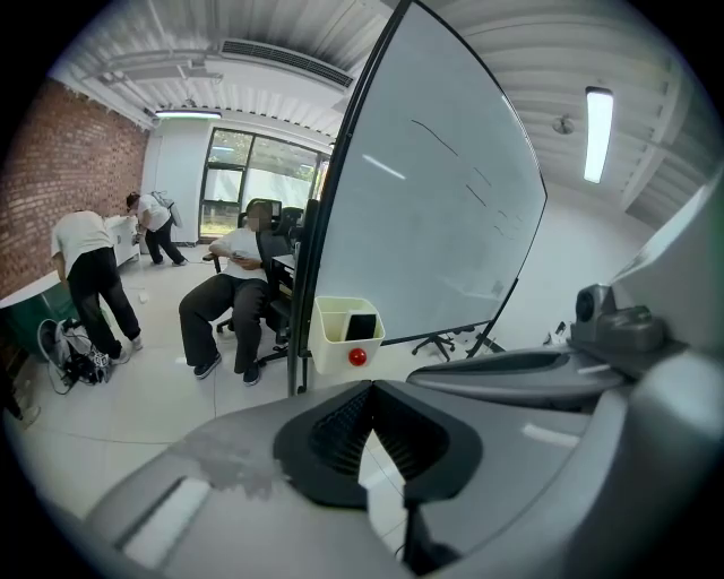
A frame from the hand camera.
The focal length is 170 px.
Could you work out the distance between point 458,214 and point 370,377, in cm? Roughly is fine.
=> 123 cm
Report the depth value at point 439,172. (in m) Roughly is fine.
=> 0.31 m
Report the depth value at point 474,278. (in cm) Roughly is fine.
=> 58 cm
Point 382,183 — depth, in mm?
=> 275 mm
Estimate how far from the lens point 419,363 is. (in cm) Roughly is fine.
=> 148 cm
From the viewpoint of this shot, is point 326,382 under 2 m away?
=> yes
